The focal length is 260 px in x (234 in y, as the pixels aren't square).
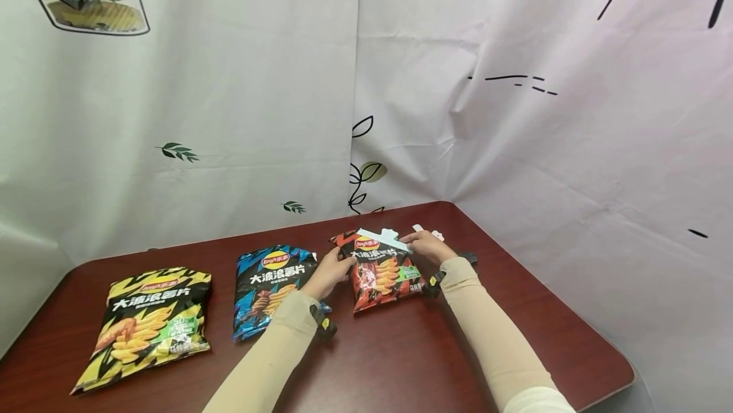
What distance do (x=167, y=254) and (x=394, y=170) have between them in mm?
1218

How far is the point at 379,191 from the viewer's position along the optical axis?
2.515 ft

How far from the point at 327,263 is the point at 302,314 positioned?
0.114 m

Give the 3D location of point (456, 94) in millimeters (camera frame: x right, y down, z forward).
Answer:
(197, -292, 616)

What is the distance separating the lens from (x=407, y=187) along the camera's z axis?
2.616ft

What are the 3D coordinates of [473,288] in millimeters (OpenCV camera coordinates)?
(165, 147, 431)

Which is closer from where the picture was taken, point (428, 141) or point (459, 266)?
point (459, 266)

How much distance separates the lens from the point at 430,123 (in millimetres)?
656

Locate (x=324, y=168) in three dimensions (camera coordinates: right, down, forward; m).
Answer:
(-0.119, -0.105, 0.654)

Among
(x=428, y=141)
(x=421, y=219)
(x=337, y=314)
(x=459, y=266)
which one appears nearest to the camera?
(x=459, y=266)

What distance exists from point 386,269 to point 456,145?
1.376 ft

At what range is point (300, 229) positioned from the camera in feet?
2.737

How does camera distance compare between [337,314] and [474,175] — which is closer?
[337,314]

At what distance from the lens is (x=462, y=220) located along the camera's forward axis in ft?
2.685

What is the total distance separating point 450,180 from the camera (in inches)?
32.12

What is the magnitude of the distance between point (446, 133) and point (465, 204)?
0.260 metres

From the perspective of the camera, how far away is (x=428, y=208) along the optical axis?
88.1cm

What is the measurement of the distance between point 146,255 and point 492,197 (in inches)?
56.34

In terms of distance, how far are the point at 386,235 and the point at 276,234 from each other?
0.405m

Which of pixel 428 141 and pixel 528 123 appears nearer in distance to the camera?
pixel 528 123

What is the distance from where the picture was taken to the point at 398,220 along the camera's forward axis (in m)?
0.819

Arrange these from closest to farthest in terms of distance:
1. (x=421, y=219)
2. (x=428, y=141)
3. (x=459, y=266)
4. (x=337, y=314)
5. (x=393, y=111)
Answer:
(x=459, y=266) → (x=337, y=314) → (x=393, y=111) → (x=428, y=141) → (x=421, y=219)

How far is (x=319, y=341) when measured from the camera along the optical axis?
436 mm
